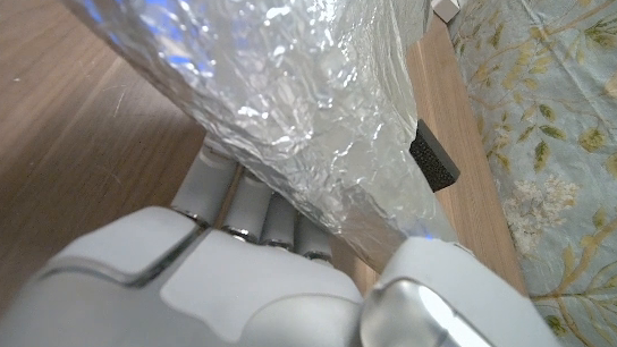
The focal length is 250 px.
For the black package at (432, 162) and the spot at (320, 254), whose distance to the camera is larger?
The black package at (432, 162).
For the spot at (1, 136) and the spot at (280, 267), whose distance to the camera is larger?
The spot at (1, 136).
For the spot at (64, 341) and the spot at (149, 234), whose distance to the camera is larger?
The spot at (149, 234).
For the spot at (534, 142) and the spot at (573, 272), whose distance to the camera is larger?
The spot at (534, 142).
Can you measure the black package at (432, 162) to the spot at (280, 267)? No need to be exact.
0.24 m.
Say how far the spot at (534, 142) is from the spot at (320, 254). No need to be exact.
0.55 m.
Checking: how far is the spot at (149, 234) from the spot at (573, 272)? No need to be exact.
0.55 m.
